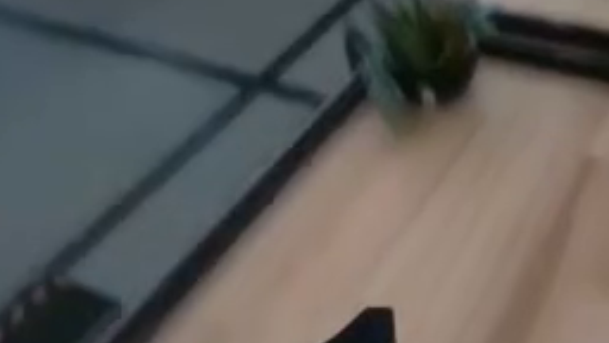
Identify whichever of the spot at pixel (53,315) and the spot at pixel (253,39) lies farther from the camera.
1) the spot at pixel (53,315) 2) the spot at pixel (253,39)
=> 2
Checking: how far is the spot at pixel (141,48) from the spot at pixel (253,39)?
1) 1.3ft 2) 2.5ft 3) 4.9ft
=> 1
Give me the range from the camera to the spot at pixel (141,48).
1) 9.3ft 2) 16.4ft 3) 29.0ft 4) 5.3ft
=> 1
